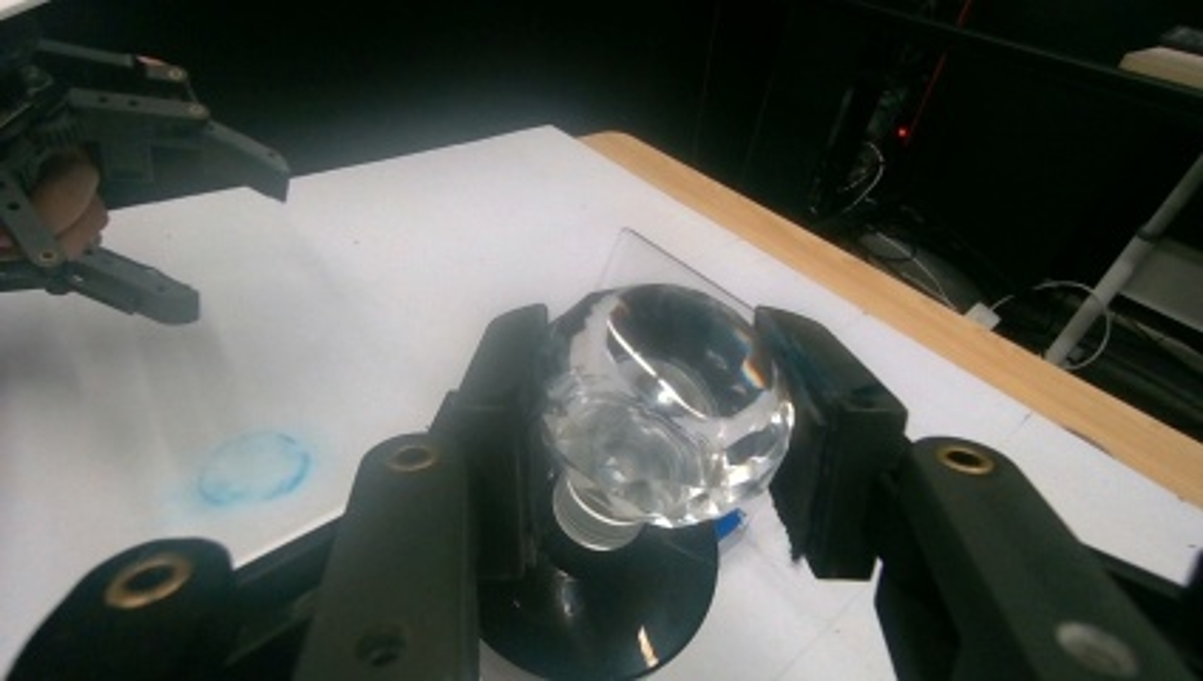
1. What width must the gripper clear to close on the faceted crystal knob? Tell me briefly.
Best guess: 3.4 centimetres.
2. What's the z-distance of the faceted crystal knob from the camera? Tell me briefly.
About 8.5 centimetres.
